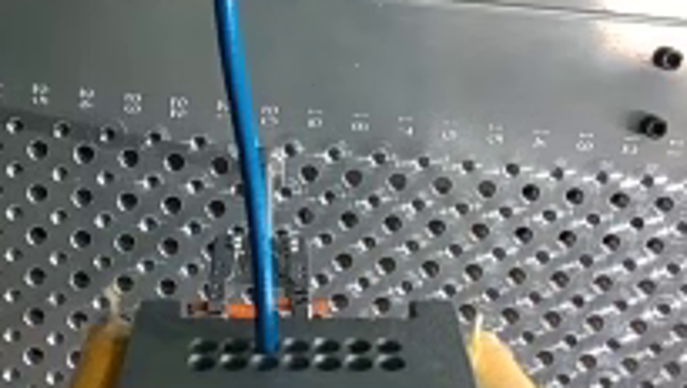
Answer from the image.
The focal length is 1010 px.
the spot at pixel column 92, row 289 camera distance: 0.46 meters
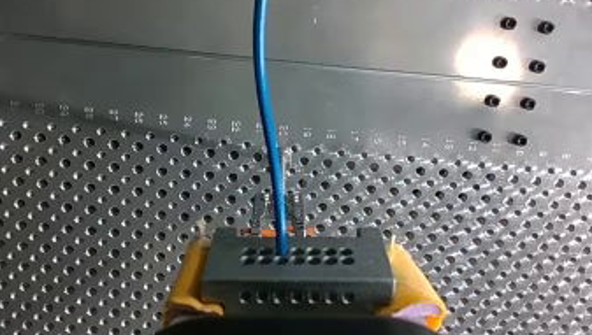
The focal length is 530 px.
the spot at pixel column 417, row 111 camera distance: 0.44 meters
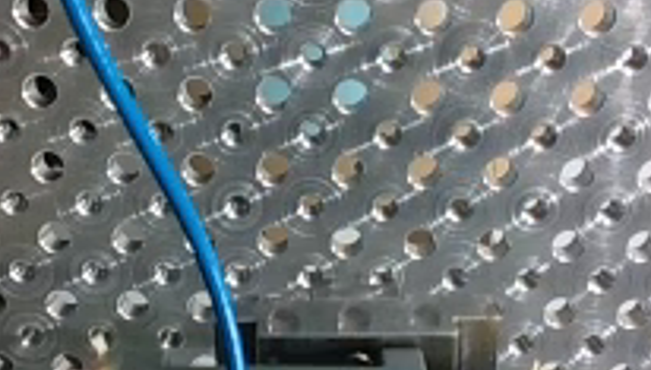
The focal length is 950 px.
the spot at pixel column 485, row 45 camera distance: 0.24 meters
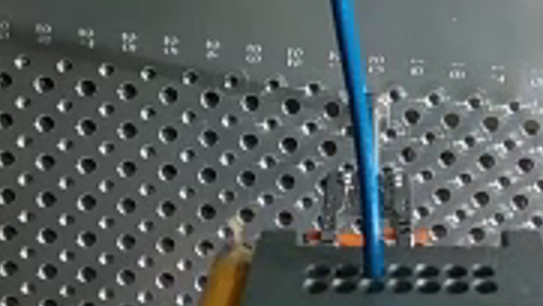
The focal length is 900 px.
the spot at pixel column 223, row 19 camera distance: 0.44 meters
